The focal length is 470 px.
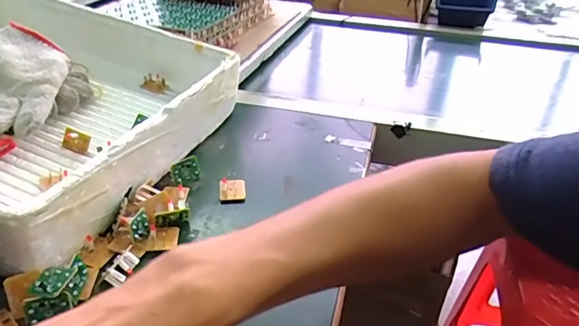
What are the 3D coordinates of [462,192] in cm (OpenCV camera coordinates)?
(11.3, 1.9, 30.7)

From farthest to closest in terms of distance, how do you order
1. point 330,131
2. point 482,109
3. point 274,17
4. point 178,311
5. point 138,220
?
point 482,109 → point 274,17 → point 330,131 → point 138,220 → point 178,311

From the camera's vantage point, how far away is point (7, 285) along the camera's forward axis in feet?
1.07

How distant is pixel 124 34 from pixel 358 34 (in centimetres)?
55.6

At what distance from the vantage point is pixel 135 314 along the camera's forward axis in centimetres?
21.7

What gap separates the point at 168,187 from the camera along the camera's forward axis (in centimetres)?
45.2

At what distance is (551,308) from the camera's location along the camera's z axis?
73.6 centimetres

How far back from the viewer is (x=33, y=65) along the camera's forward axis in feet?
1.62

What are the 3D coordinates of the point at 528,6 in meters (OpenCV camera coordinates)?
(0.594, -0.388, 1.165)

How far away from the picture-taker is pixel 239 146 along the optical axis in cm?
54.8

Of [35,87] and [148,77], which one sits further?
[148,77]

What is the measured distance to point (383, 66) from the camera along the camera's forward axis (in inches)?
42.05

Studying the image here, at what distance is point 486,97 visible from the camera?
127.0 centimetres

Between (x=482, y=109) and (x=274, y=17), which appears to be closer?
(x=274, y=17)

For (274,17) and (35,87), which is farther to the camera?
(274,17)

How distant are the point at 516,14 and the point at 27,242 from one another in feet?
3.73

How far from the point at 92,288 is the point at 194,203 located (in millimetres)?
129

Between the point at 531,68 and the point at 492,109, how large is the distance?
218 millimetres

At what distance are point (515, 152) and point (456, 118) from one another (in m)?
1.14

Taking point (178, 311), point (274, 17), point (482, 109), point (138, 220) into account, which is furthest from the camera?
point (482, 109)

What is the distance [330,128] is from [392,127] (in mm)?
82

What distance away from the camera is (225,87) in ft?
1.75

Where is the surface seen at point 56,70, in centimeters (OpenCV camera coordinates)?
(-24.7, -9.8, 49.7)
